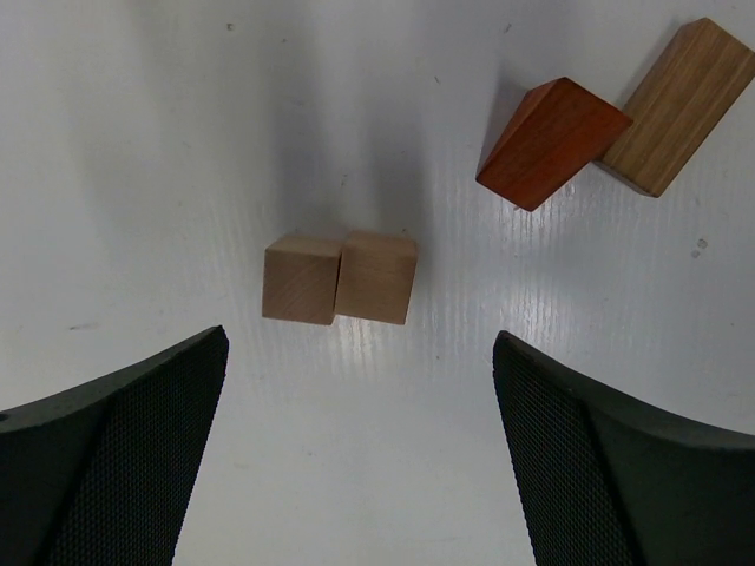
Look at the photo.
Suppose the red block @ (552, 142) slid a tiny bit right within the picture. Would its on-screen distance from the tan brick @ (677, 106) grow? No.
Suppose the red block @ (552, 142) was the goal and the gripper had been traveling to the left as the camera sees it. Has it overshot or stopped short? Overshot.
